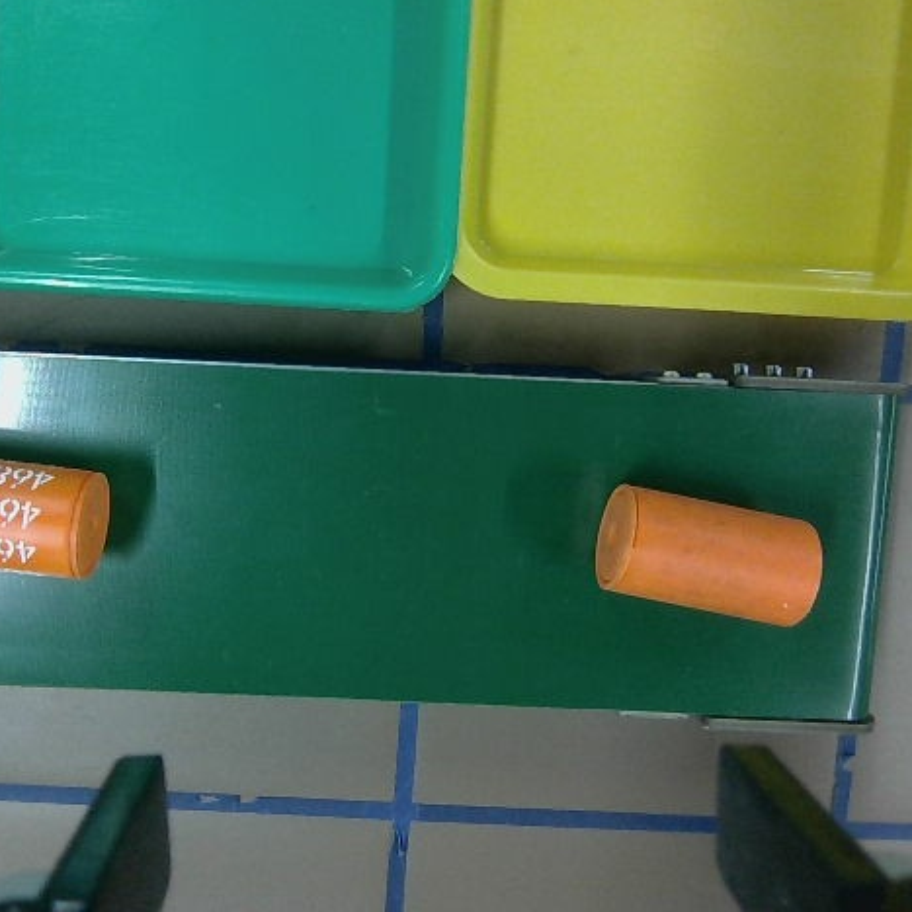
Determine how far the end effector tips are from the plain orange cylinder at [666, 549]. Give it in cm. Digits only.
25.0
